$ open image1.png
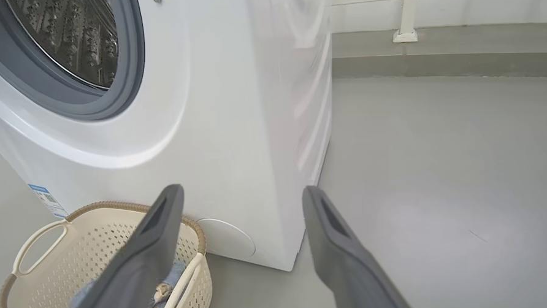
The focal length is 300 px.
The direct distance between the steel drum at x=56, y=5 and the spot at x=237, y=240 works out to 59.6 centimeters.
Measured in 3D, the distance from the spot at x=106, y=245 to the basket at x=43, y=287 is 12.6 centimeters.
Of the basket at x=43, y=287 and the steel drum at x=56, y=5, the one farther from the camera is the steel drum.
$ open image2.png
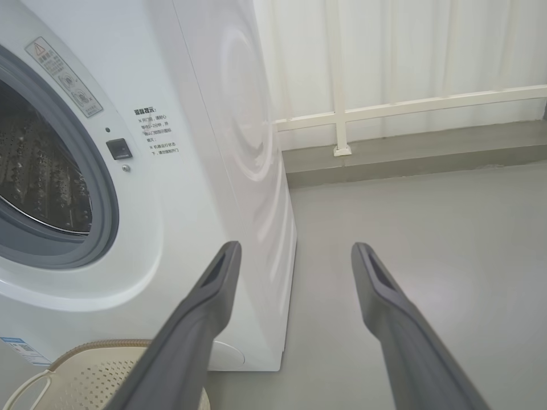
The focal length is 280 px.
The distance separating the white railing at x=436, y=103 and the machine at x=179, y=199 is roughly 112.1 centimeters.
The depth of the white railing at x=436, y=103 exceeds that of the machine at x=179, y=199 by 75.0 centimeters.
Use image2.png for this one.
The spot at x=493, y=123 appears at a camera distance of 117.5 centimeters.
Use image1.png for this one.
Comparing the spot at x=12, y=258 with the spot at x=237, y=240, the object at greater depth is the spot at x=12, y=258.
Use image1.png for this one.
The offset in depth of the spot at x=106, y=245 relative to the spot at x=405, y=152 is -20.3 centimeters.
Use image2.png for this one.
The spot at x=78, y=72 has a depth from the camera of 28.7 centimeters.
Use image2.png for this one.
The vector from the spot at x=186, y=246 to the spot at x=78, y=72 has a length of 21.3 centimeters.
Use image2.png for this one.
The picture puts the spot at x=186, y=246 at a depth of 36.0 centimeters.
